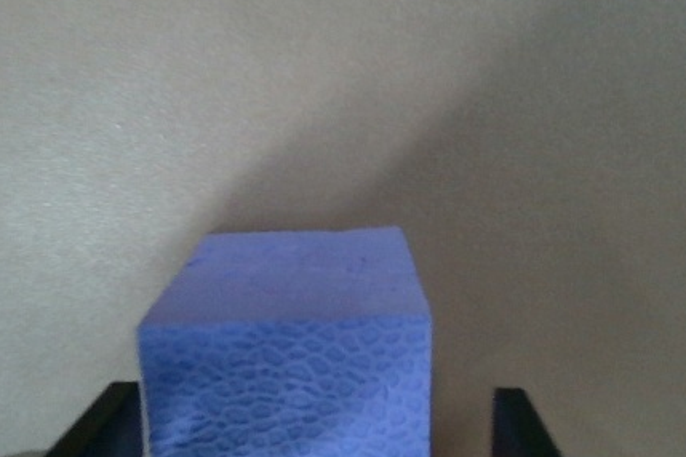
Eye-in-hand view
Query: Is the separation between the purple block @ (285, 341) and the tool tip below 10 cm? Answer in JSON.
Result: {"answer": true}
